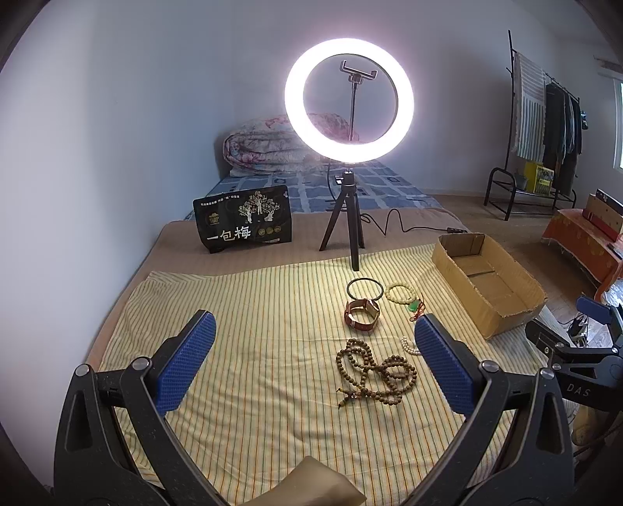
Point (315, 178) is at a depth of 45.5 in.
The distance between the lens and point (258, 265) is 20.5 in.
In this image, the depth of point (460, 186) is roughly 73.7 in.
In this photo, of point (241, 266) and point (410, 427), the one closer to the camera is point (410, 427).
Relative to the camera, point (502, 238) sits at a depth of 48.5 in.
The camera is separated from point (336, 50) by 12.5 in.
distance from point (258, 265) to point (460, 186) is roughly 82.4 in
